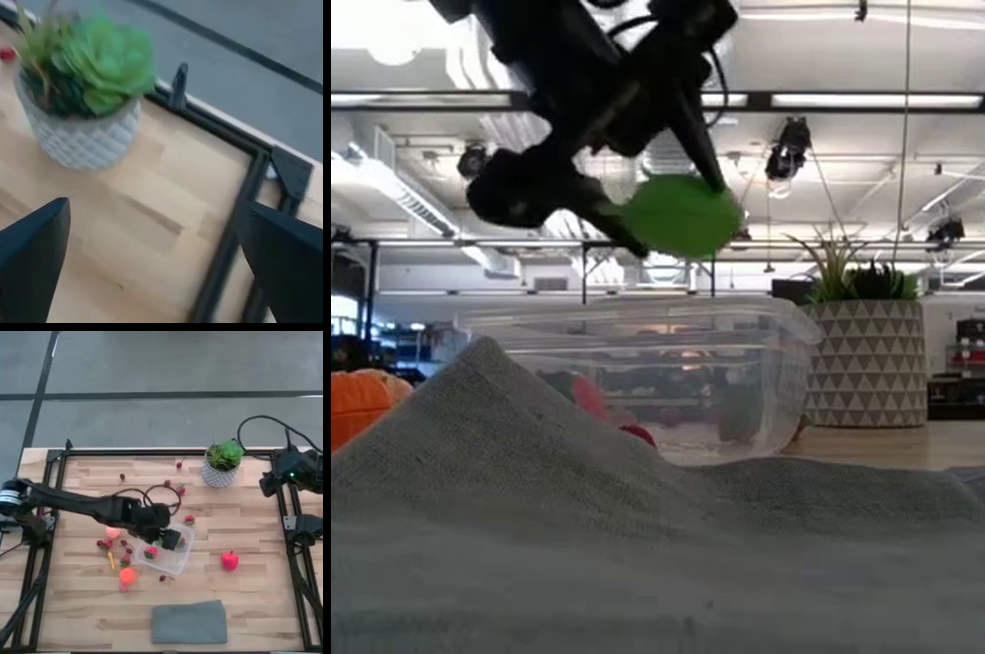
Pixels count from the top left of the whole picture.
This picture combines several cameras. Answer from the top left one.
1. Q: lateral offset of the potted plant near (82, 85) from the end effector's fingertips.
(1) left by 0.054 m
(2) right by 0.054 m
1
2. how far ahead along the gripper direction is the potted plant near (82, 85)
(1) 0.106 m
(2) 0.257 m
(3) 0.165 m
3
3. Gripper frame: the potted plant near (82, 85)'s up/down offset from the tool axis?
(1) down by 0.027 m
(2) up by 0.027 m
2
